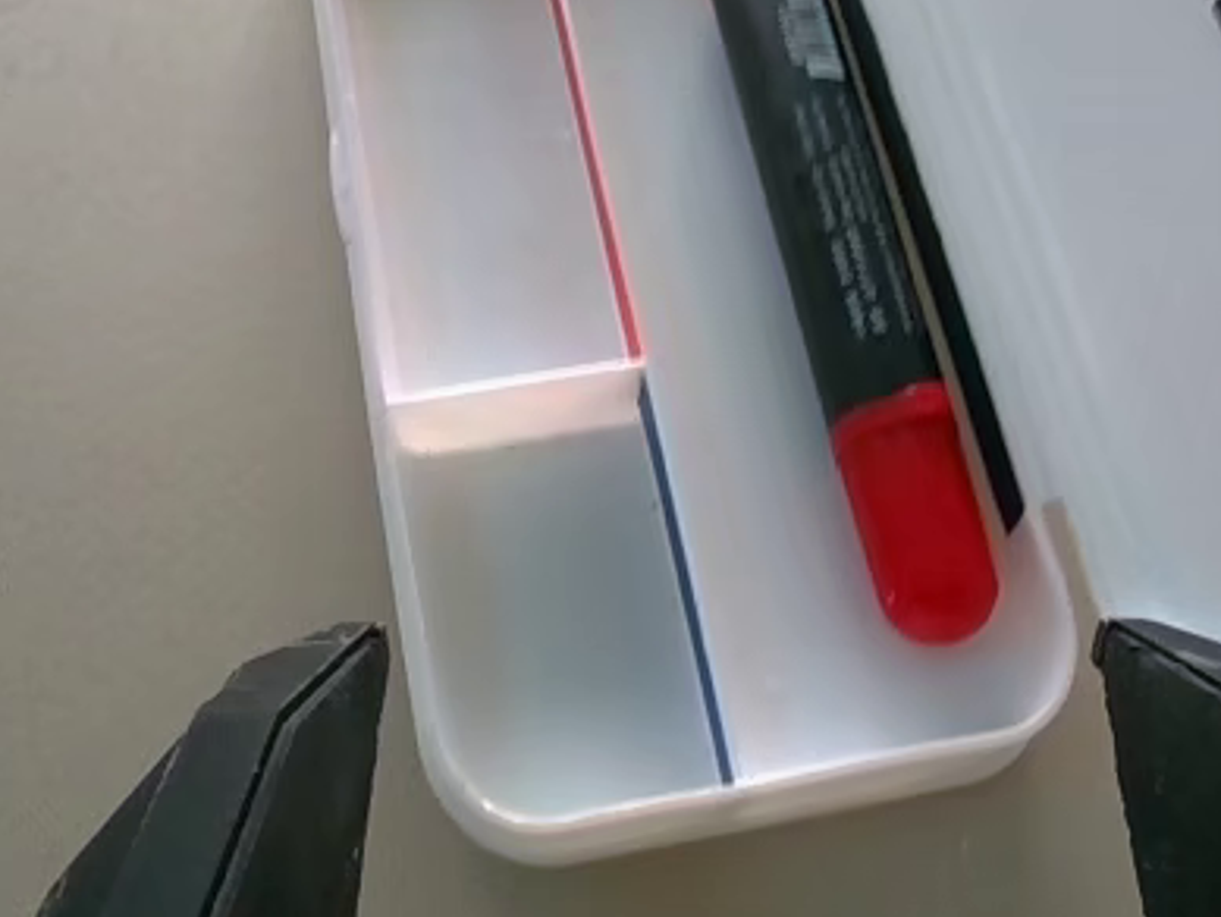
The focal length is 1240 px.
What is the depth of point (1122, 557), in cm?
15.8
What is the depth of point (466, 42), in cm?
21.0
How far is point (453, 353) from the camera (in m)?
0.189
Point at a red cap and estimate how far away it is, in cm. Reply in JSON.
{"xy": [918, 516], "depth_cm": 16.9}
